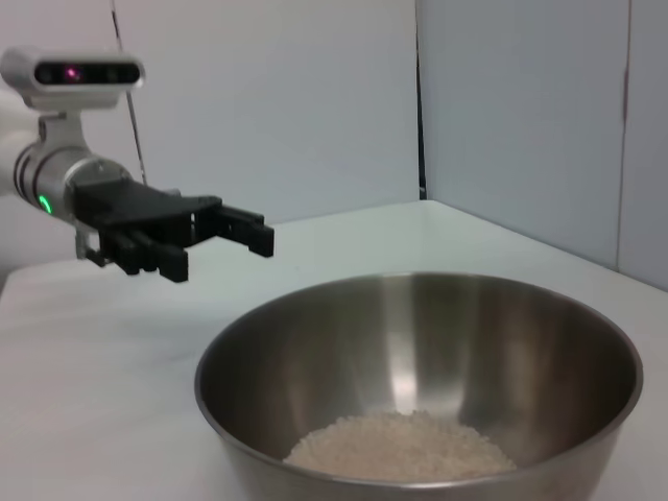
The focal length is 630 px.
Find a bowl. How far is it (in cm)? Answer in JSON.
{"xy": [418, 324], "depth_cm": 43.2}
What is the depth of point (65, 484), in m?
0.389
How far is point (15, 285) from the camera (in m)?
0.746
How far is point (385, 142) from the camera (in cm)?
95.2
